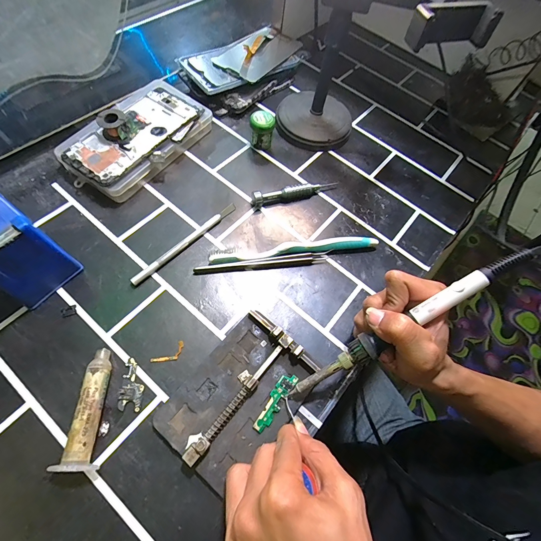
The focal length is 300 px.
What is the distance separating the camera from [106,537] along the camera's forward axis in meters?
0.216

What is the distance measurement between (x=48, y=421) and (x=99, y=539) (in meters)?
0.095

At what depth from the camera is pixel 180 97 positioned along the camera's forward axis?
1.282 ft

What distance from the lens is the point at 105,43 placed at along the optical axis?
34.4 cm

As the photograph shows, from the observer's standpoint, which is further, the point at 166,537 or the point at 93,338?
the point at 93,338

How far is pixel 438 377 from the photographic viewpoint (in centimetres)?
26.2

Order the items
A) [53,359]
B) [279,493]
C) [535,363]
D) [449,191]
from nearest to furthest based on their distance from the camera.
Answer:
1. [279,493]
2. [53,359]
3. [449,191]
4. [535,363]

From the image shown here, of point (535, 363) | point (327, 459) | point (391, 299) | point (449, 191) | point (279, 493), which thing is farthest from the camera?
point (535, 363)

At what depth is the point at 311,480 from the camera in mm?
208

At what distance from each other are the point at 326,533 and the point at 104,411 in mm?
190

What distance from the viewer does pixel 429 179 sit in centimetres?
41.3

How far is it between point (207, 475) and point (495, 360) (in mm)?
1304

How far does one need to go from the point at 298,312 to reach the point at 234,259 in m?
0.086

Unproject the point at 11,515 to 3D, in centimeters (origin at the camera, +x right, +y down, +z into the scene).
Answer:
(-18.5, 17.5, 21.7)

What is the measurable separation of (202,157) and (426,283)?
0.302m

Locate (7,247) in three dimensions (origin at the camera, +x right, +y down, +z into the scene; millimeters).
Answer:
(-205, -18, 237)

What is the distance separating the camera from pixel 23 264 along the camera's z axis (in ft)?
0.828

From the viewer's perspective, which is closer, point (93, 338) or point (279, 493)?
point (279, 493)

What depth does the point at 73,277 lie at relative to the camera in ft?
0.982

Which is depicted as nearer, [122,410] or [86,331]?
[122,410]

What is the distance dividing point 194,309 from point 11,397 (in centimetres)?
15.9

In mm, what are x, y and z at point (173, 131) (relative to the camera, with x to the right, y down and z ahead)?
(-115, -165, 361)

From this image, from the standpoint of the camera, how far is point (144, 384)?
26.3cm
